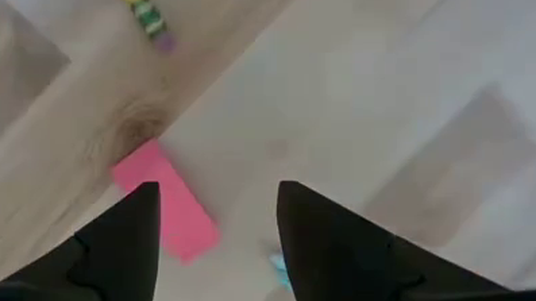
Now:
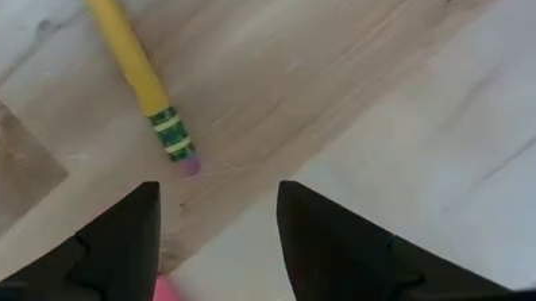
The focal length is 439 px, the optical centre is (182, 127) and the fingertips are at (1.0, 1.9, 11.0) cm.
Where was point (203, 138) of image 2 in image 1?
[173, 19]
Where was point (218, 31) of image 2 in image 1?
out of view
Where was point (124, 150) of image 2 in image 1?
[113, 35]
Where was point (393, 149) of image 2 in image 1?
[325, 22]
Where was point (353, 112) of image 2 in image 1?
out of view
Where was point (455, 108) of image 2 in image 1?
out of view
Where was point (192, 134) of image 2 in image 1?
[164, 16]
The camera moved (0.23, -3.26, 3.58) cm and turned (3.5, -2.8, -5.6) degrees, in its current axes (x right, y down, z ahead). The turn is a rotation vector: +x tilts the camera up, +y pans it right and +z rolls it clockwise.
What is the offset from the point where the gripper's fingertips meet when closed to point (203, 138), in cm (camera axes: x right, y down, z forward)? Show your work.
Same point in image 1: (173, 19)
Lens distortion: small
With the camera's turn undone = (173, 19) rotated by (-3.5, 2.8, 5.6) degrees = (204, 48)
Parallax in y = 48 - 138 = -90 px
Pixels from centre = 48 - 127 = -79 px
Depth = (focal length * move down - pixels from centre * move ahead) / parallax = (439 * (-3.26) - (-79) * 3.58) / (-90) = (-1431.14 - (-282.82)) / (-90) = -1148.32 / (-90) = 12.8 cm
Right of the camera = (x - centre x) * depth / focal length = (203 - 182) * 12.8 / 439 = 0.6 cm
Down from the camera = (y - centre y) * depth / focal length = (138 - 127) * 12.8 / 439 = 0.3 cm
From the fingertips = (right, down, depth) - fingertips = (0.6, 0.3, 12.8) - (1.0, 1.9, 11.0) = (-0.4, -1.6, 1.8) cm
If I closed now, would that point be between the fingertips? no
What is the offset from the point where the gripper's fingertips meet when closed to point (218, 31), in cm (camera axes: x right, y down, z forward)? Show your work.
Same point in image 1: out of view, so can't triangulate
Depth ~ 12.5 cm
Right of the camera = (x - centre x) * depth / focal length = (218 - 182) * 12.5 / 439 = 1.0 cm
Down from the camera = (y - centre y) * depth / focal length = (31 - 127) * 12.5 / 439 = -2.7 cm
From the fingertips = (right, down, depth) - fingertips = (1.0, -2.7, 12.5) - (1.0, 1.9, 11.0) = (0.0, -4.6, 1.5) cm
If I closed now, would that point be between the fingertips? no
